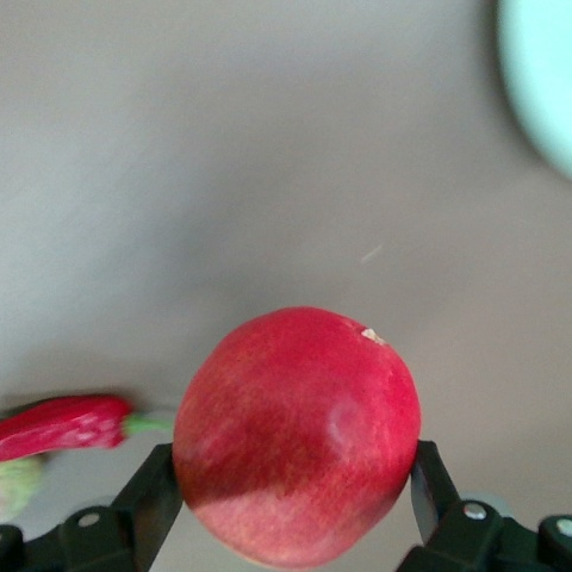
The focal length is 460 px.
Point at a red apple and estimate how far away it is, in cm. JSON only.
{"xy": [297, 423], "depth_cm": 11.7}
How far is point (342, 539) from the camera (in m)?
0.123
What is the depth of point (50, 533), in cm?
10.9
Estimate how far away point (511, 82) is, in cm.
25.3
